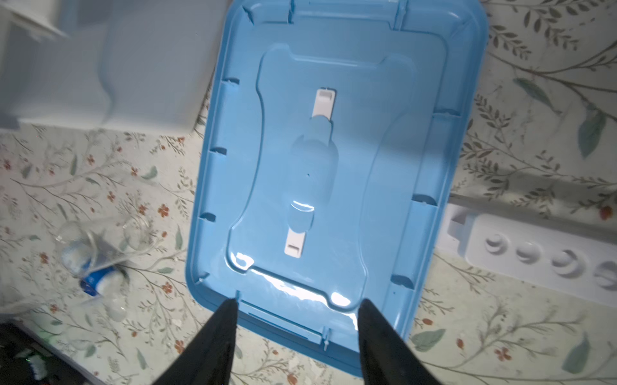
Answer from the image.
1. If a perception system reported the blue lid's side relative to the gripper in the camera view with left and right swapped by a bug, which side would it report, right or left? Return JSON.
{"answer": "left"}
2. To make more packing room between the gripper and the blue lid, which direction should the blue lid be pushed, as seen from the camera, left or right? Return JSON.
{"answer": "right"}
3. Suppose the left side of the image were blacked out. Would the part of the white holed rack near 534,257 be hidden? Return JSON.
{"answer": "no"}
